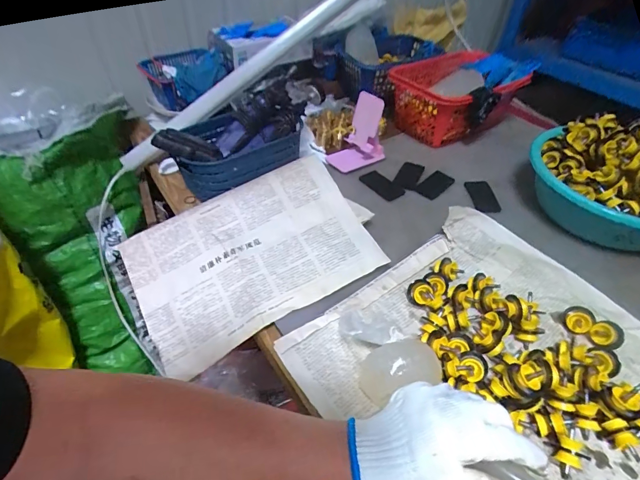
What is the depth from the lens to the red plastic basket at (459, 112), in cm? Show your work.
Edge pixels: (394, 112), (532, 76)
Actual size parallel to the image plane ≈ 31.8 cm
Size in the image = √((532 - 394)² + (112 - 76)²) = 143 px
Focal length ≈ 370 px
Distance = focal length × actual size / size in the image = 370 × 31.8 / 143 = 82.3 cm
